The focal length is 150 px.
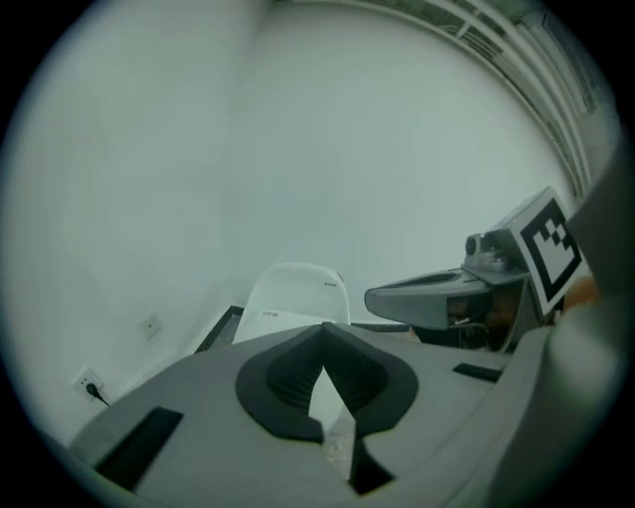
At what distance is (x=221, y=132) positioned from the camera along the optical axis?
0.572 m

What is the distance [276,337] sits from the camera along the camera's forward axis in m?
0.078

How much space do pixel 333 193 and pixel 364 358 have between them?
0.747m

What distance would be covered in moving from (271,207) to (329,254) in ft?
1.322

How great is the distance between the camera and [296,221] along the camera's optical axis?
0.771 meters

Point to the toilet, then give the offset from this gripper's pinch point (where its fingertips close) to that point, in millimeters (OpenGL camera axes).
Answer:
(293, 297), offset (-107, -110, -436)

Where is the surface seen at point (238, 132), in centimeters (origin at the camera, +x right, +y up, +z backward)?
(-43.8, 65.9, -61.9)

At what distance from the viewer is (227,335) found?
80.6cm

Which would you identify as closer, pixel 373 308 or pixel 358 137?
pixel 373 308

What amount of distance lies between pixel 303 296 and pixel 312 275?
0.086m

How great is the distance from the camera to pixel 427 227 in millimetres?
742

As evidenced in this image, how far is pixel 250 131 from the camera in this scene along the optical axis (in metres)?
0.620

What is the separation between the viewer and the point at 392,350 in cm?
6.0

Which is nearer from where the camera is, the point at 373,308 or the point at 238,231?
the point at 373,308

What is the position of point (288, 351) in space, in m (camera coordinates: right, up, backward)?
(-0.016, -0.049, -0.066)

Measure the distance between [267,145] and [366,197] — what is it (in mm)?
581

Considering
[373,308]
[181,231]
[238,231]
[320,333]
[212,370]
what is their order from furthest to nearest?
[238,231] > [181,231] > [373,308] > [320,333] > [212,370]

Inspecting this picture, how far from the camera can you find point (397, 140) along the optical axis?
0.610 metres
